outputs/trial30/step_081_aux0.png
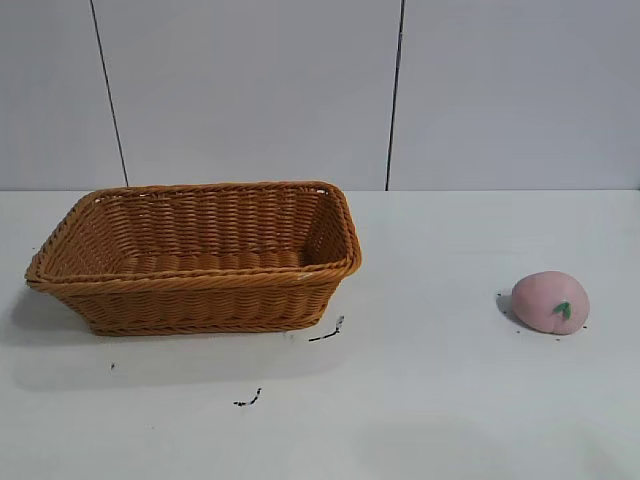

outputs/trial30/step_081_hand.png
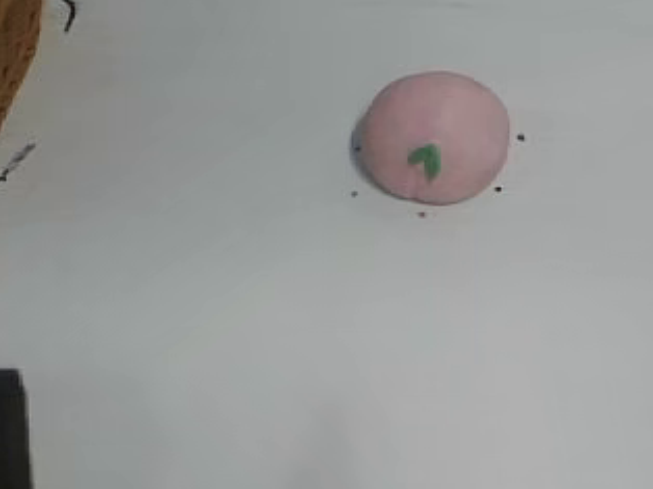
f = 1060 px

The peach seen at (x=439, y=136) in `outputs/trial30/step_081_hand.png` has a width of seven centimetres.
